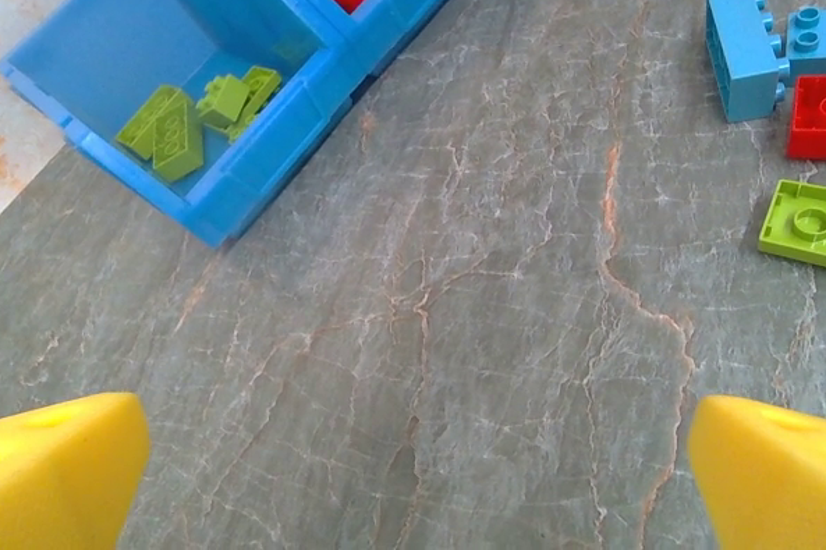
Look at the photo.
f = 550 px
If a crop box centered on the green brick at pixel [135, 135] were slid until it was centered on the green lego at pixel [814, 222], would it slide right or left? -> Right.
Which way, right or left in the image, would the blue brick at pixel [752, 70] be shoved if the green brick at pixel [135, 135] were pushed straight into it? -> Right.
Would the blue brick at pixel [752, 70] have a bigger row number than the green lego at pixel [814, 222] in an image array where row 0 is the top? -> No.
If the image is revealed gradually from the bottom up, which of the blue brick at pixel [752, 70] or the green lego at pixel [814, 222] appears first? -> The green lego.
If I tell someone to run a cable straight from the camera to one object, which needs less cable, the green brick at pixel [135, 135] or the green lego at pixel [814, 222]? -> The green lego.
